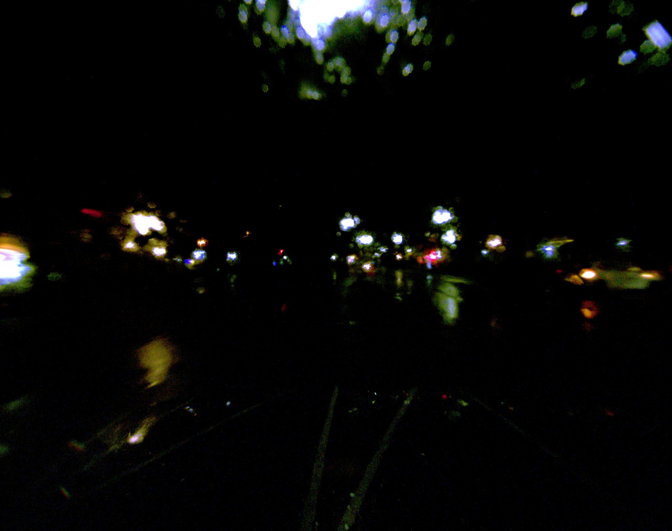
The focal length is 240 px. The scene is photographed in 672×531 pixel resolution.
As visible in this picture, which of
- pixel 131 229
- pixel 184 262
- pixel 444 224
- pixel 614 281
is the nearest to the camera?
pixel 614 281

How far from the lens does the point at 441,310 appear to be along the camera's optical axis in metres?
7.71

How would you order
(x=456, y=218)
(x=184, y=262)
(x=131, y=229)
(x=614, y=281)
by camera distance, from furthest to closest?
(x=456, y=218)
(x=184, y=262)
(x=131, y=229)
(x=614, y=281)

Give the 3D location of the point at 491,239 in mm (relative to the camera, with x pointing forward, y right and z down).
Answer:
(15164, 9878, -1830)

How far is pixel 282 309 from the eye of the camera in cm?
869

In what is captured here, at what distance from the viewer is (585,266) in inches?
409

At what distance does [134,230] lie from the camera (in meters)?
13.6

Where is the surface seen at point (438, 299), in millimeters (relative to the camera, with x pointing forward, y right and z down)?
(9954, 4277, 1303)

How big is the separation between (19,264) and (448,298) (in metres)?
14.9

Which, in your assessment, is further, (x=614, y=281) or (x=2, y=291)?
(x=614, y=281)

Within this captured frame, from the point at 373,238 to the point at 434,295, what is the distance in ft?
21.1

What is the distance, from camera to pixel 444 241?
6550 centimetres

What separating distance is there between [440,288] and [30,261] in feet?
55.1

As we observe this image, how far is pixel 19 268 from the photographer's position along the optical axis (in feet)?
23.8

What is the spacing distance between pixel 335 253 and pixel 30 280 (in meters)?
69.1

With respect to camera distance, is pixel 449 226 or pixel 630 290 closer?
pixel 630 290

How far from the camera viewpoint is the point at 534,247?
166 feet

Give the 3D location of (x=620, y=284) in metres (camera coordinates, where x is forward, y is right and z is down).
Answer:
(10.25, 12.29, 0.70)

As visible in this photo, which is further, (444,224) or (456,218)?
(456,218)

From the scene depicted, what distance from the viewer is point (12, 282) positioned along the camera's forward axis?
741 cm

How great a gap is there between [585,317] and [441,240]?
59.5m

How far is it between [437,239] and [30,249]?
65.6 metres

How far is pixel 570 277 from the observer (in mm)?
10782
